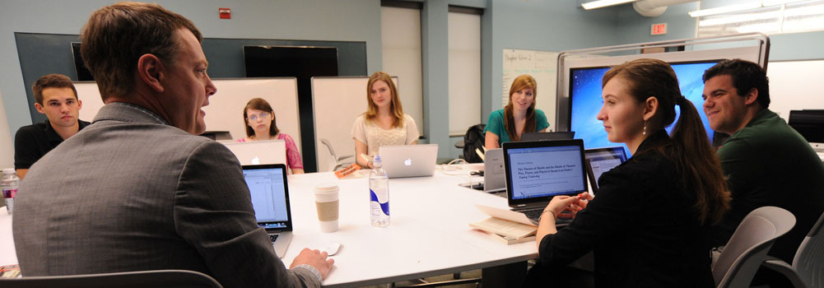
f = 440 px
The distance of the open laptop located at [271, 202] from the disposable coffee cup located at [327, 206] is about 0.5 ft.
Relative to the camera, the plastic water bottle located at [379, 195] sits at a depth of 4.3 ft.
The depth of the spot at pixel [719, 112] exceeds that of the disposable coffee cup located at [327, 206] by 0.8 ft.
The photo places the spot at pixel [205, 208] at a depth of 2.5 ft.
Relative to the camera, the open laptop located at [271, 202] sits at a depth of 4.2 ft.
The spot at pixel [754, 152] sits 4.4 ft from the camera.
